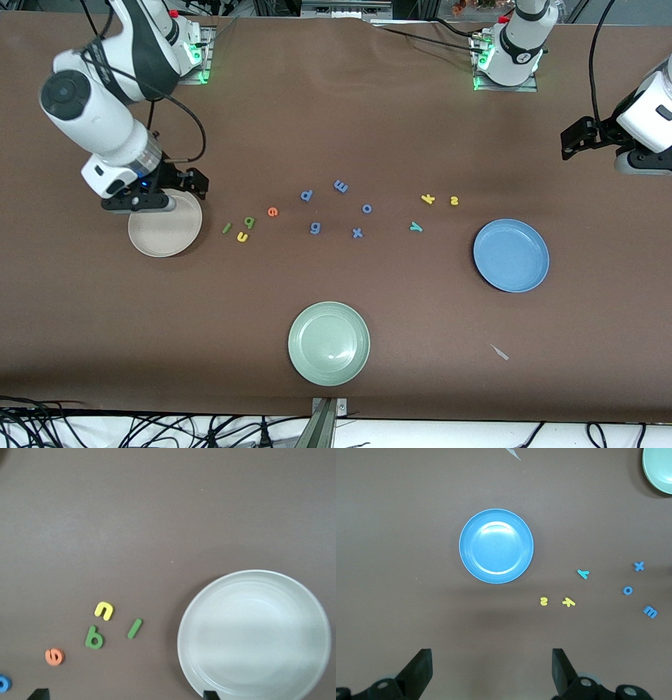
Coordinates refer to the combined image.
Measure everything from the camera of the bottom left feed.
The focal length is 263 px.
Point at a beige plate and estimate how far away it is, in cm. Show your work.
Pixel: (254, 642)
Edges: (189, 604), (319, 678)
Apparent size = sqrt((319 - 189)^2 + (678 - 604)^2) = 150 px
True size ≈ 20.1 cm
Distance = focal length * true size / apparent size = 263 * 20.1 / 150 = 35.2 cm
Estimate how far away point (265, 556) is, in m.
0.361
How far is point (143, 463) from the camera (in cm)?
36.4
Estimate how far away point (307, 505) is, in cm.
35.0
